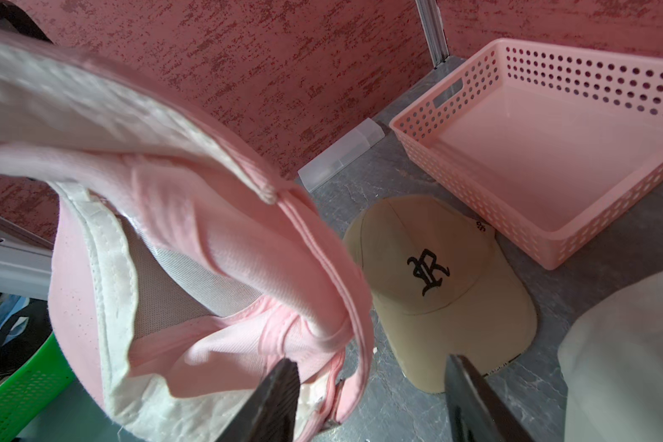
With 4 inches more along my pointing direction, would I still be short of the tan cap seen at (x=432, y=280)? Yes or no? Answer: Yes.
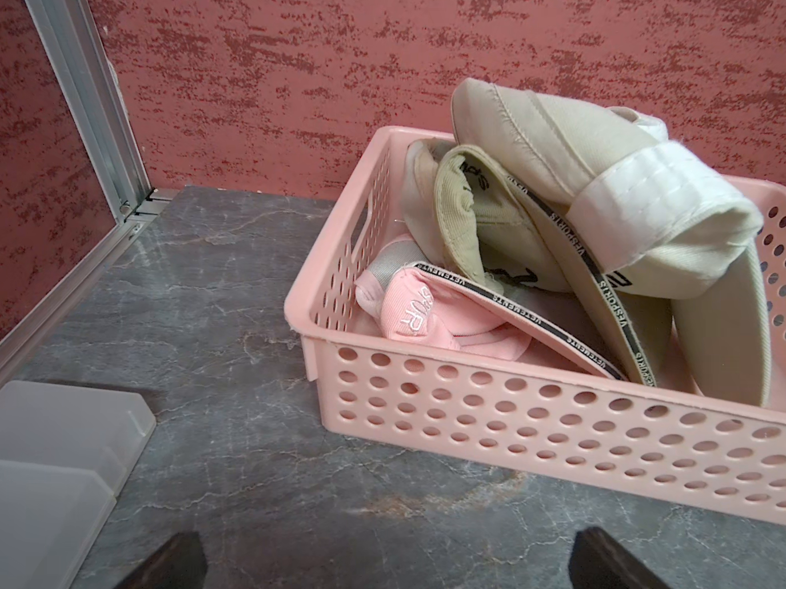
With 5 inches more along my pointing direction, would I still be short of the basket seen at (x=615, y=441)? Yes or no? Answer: No.
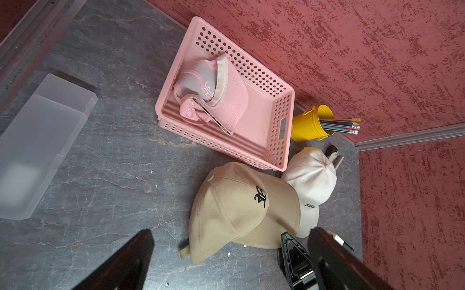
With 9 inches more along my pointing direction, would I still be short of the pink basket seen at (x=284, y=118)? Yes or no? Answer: Yes.
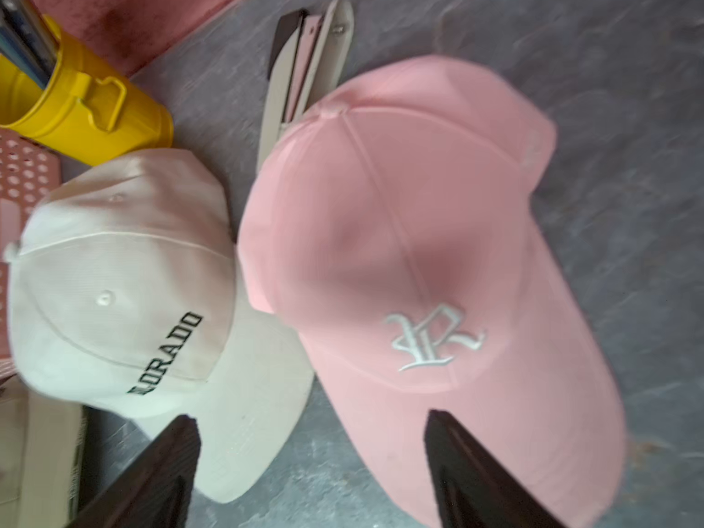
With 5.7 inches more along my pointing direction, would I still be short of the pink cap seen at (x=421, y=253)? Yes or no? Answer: No.
